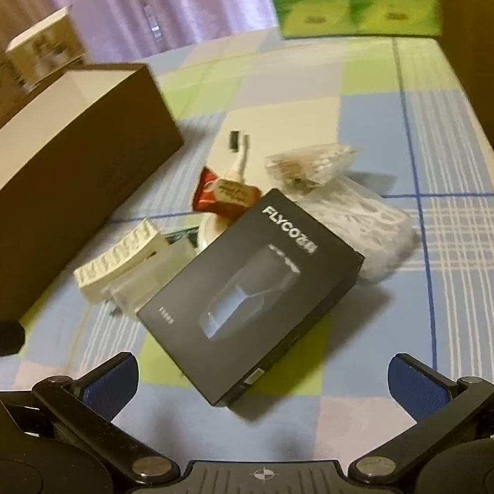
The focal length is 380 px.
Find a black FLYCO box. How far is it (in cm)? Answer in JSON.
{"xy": [277, 272], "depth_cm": 23.4}
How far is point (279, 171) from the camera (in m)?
0.322
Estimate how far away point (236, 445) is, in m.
0.246
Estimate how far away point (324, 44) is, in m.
0.509
